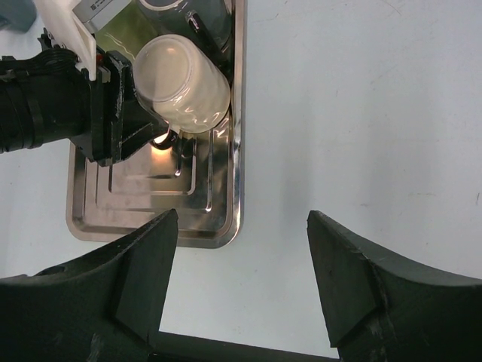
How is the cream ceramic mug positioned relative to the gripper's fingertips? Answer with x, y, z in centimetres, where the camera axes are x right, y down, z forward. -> (-6.3, -11.4, 13.5)
